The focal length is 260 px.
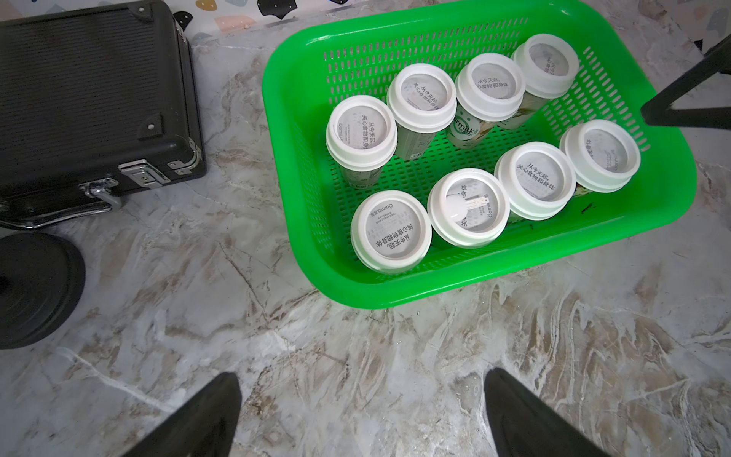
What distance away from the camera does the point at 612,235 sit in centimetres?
20.9

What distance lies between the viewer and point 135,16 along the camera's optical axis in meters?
0.296

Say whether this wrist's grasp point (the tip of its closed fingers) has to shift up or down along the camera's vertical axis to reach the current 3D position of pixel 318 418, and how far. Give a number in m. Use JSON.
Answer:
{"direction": "down", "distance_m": 0.116}

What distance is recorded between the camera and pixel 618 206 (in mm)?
267

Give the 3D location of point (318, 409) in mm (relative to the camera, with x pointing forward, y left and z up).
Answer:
(252, 41, -159)

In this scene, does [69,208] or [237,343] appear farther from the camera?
[69,208]

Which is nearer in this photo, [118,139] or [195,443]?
[195,443]

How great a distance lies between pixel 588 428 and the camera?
25.8cm

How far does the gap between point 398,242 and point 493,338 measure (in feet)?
0.513

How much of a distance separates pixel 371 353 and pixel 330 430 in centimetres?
7.5

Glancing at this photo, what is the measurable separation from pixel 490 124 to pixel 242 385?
364 millimetres

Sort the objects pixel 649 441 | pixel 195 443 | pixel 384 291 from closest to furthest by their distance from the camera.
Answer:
pixel 195 443 → pixel 384 291 → pixel 649 441

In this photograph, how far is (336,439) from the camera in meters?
0.245

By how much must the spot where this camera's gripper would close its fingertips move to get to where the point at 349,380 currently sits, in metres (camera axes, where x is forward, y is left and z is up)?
(0.165, 0.012, -0.087)

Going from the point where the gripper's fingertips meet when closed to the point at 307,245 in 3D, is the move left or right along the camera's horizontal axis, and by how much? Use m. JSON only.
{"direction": "left", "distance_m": 0.042}

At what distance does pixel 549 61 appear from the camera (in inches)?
11.16

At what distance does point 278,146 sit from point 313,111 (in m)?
0.101

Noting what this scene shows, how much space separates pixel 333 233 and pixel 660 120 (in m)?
0.274

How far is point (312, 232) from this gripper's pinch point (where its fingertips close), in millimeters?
130

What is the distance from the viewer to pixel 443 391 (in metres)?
0.261

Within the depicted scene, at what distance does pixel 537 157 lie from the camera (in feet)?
0.804

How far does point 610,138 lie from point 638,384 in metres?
0.243

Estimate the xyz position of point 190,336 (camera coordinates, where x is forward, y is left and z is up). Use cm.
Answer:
(26.5, 17.6, -9.7)

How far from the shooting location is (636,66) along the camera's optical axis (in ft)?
0.842

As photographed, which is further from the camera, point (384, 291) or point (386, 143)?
point (386, 143)

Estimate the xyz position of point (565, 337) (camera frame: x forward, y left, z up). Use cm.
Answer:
(28.0, -22.4, -10.4)

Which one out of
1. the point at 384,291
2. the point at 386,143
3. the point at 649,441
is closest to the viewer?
the point at 384,291
